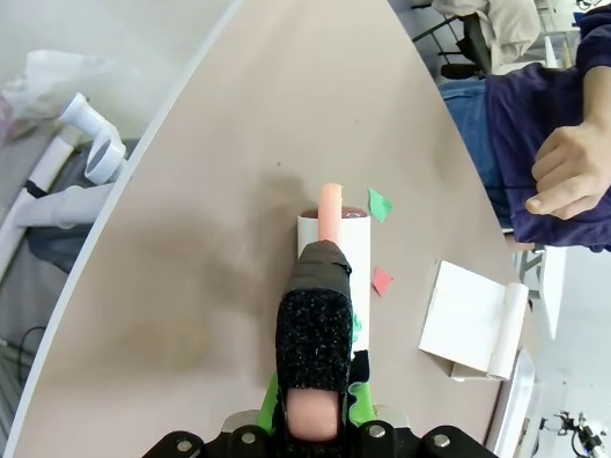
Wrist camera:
Give the depth of the point at x=307, y=448 relative to the camera. [cm] Just the number.
=> 9.5
Find the depth of the point at x=517, y=297. [cm] Just the number.
=> 42.4
Compare the depth of the point at x=232, y=172 and the point at x=107, y=264; which is closer to the camera?
=> point at x=107, y=264
Check: the point at x=205, y=119 nearer than 40 cm to camera?
=> Yes.
In the actual world, the point at x=145, y=329 is how far from the point at x=232, y=172, in cm? Just the number.
=> 9.8
how far apart the point at x=314, y=316 and the point at x=107, y=264
[cm] Just the number.
=> 11.9
Estimate the distance that separates the point at x=205, y=119 and the point at x=517, y=297. [cm] Just the number.
=> 38.0
Which is closer: the point at x=145, y=329, the point at x=314, y=316?
=> point at x=314, y=316
